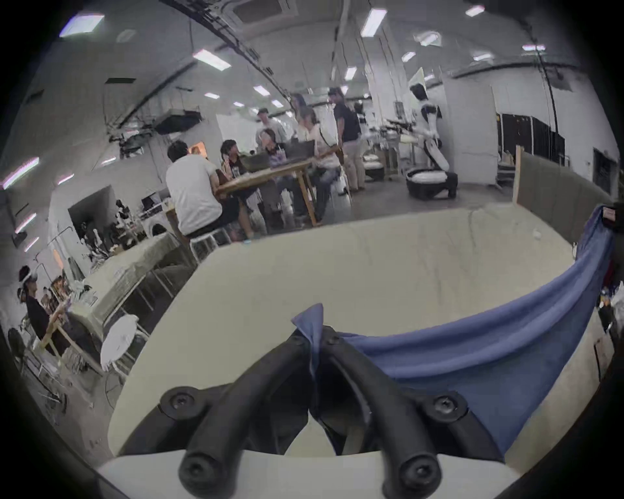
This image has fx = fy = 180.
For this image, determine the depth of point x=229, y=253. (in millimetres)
922

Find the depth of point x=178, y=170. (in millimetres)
1165

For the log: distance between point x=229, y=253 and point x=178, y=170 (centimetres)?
97.0

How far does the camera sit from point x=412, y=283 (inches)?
19.1

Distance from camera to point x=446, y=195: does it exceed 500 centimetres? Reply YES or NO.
NO

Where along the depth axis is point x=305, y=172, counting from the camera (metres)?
2.071

